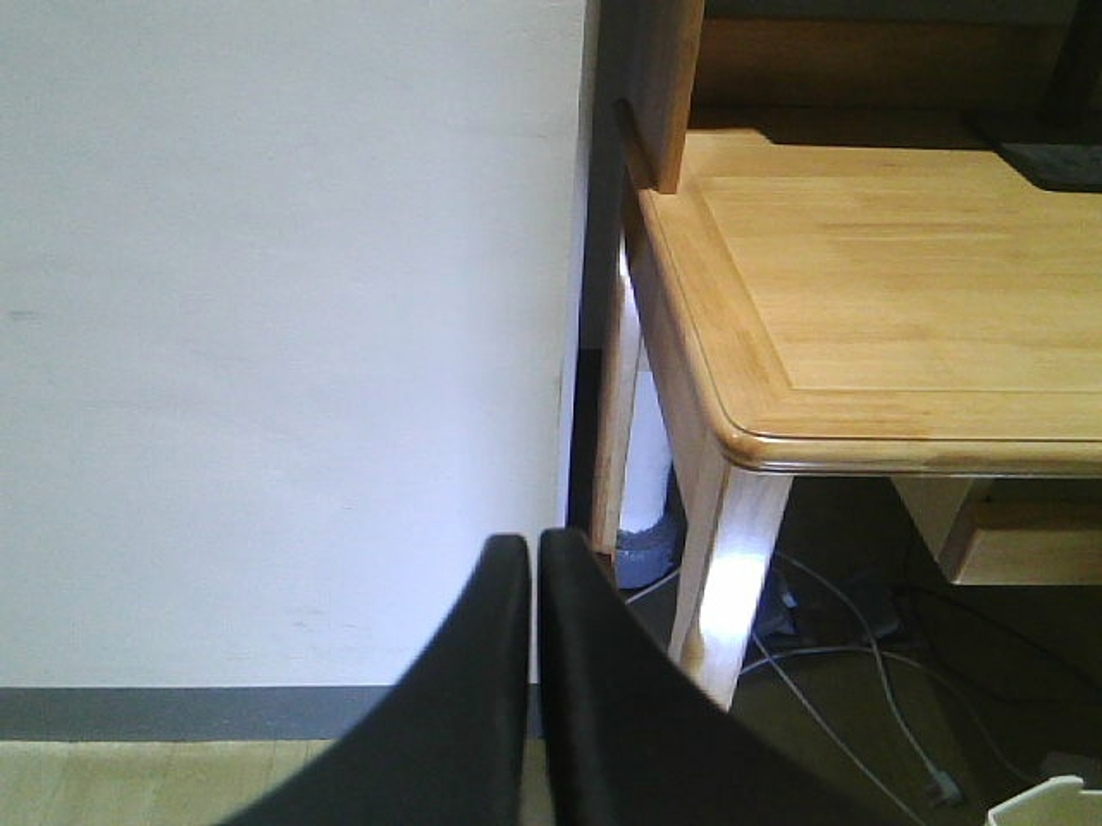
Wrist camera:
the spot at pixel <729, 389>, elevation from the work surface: 0 millimeters.
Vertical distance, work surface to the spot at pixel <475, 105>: 73 millimeters.
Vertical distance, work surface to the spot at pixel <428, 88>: 85 millimeters.
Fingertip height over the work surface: 184 millimeters.
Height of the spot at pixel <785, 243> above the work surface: 0 millimeters.
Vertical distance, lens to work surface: 279 millimeters.
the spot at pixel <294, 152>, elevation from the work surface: 36 millimeters.
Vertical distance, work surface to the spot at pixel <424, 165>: 26 millimeters.
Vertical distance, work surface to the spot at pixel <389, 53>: 109 millimeters.
